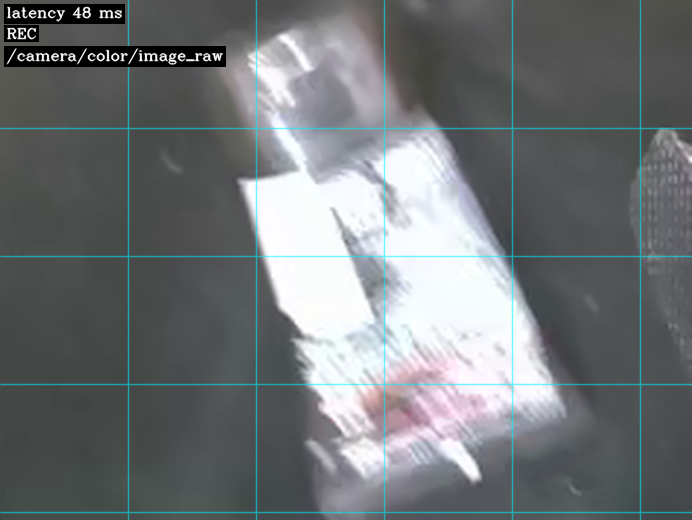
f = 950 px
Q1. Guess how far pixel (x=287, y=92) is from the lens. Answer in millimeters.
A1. 210

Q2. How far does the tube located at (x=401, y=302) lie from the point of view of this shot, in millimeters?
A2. 230

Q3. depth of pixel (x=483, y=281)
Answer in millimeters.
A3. 237

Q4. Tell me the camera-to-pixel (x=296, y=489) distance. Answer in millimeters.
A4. 265

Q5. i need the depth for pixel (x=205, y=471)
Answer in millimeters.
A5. 263

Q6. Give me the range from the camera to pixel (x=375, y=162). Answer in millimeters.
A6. 216

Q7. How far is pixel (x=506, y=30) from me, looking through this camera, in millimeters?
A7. 253

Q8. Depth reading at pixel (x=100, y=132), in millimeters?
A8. 249

